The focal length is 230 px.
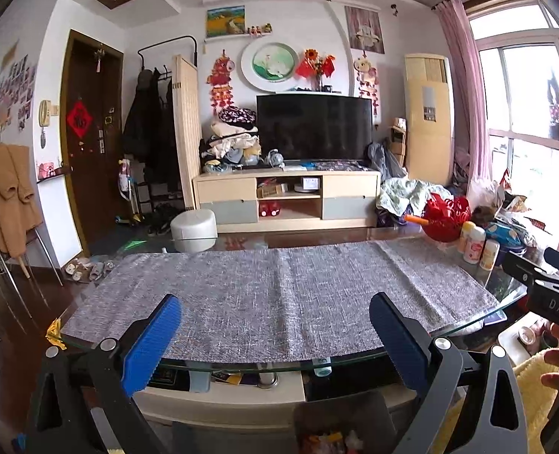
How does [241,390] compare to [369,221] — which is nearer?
[241,390]

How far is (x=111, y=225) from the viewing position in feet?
6.954

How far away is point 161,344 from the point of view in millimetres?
85

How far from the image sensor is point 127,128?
179.8cm

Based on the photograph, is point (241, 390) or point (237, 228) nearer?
point (241, 390)

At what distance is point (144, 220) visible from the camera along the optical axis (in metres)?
2.088

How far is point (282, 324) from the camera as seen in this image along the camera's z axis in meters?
0.399

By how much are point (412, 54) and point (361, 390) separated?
97.99 inches

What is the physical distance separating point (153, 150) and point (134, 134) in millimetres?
291

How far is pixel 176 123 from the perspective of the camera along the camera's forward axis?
1.475 meters

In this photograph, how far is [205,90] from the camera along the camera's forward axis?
191.1 centimetres

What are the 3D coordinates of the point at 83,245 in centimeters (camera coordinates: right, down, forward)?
(-161.3, 14.9, 140.1)

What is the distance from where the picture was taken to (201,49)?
1738 millimetres

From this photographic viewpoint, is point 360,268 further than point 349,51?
No

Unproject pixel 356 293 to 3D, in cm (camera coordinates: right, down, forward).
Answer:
(16.8, 14.4, 47.2)

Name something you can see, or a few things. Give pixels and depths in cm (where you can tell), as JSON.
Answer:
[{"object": "bench", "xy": [239, 366], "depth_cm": 31.0}, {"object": "grey cloth", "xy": [276, 297], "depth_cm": 47.6}, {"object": "dark bin", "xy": [346, 436]}]

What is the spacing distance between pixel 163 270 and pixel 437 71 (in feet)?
8.107

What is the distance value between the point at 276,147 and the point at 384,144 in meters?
1.052
